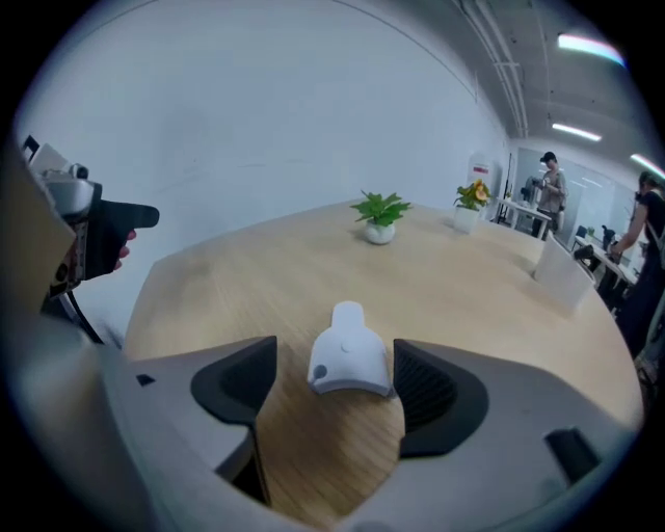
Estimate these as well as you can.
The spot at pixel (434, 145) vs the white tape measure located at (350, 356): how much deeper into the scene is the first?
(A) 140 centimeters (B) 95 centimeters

(B)

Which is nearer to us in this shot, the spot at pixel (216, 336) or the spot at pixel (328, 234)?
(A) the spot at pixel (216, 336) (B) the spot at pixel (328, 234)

(A)

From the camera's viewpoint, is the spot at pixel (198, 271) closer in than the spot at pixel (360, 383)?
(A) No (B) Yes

(A)

